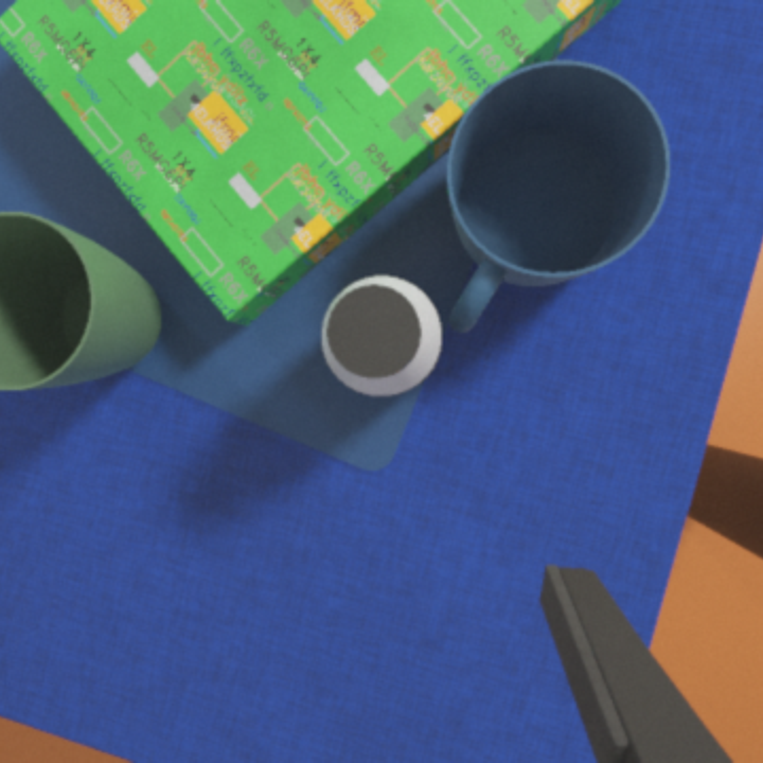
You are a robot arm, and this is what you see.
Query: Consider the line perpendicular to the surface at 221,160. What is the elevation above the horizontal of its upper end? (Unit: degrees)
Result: 90°
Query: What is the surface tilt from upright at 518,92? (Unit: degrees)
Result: 3°
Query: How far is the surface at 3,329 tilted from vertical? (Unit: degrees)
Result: 4°
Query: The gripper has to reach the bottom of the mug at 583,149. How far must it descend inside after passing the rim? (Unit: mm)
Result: 67mm
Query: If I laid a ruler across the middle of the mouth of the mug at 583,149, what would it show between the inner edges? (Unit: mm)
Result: 73mm
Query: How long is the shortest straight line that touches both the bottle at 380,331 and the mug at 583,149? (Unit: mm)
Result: 4mm
